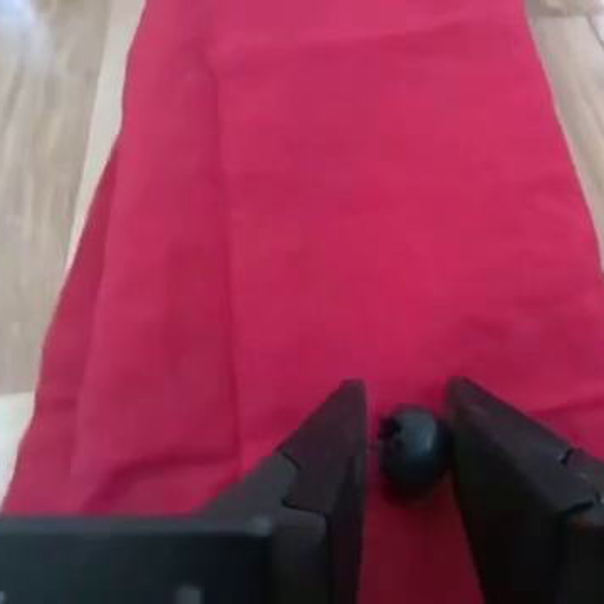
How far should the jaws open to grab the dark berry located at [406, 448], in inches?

0.5 inches

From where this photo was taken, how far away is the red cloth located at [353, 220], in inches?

5.2 inches

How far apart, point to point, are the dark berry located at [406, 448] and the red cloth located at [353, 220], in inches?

2.3 inches

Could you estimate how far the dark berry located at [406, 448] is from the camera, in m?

0.098 meters

